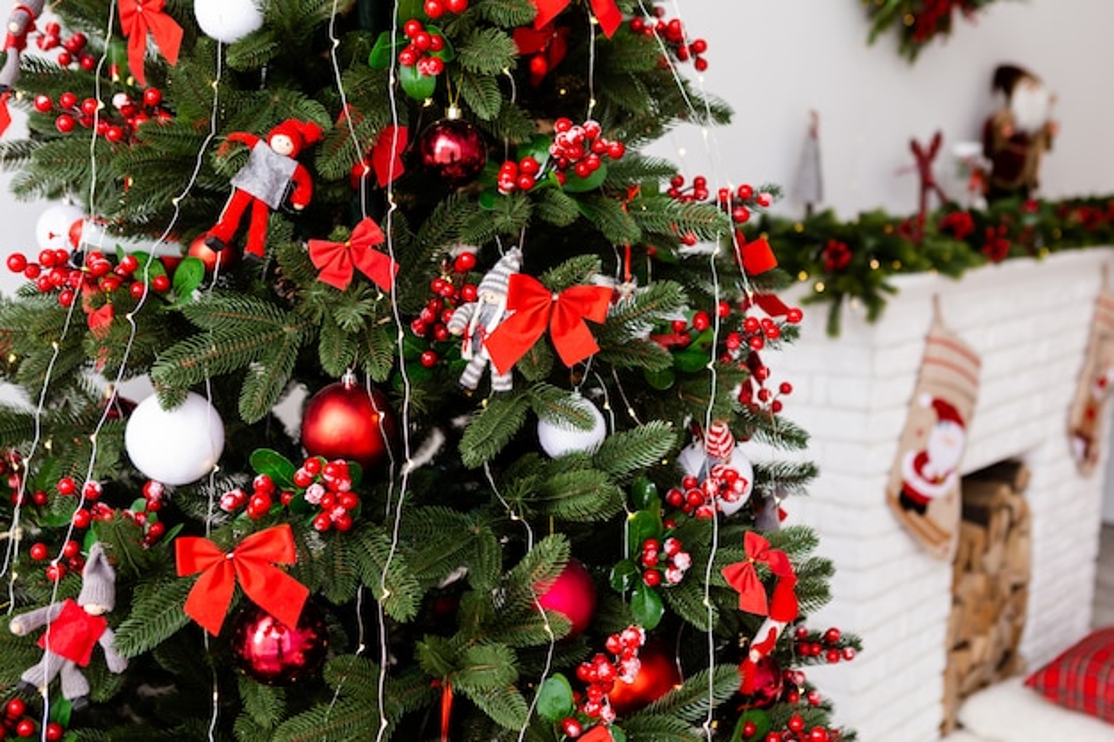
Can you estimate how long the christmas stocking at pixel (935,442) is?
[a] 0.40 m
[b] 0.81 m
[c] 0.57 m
a
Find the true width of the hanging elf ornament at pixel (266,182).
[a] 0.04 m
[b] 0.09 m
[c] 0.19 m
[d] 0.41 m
b
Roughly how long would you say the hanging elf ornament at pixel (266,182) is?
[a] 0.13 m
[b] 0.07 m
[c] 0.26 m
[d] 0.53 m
a
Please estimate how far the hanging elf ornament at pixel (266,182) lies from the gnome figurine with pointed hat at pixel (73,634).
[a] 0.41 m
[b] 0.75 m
a
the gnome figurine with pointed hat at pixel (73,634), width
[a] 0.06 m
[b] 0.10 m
b
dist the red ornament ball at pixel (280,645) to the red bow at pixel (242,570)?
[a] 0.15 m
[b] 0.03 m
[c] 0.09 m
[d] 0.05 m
c
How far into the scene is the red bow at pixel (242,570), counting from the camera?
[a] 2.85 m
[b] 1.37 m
b
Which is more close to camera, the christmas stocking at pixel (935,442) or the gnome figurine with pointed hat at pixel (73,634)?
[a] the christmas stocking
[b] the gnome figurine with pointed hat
b
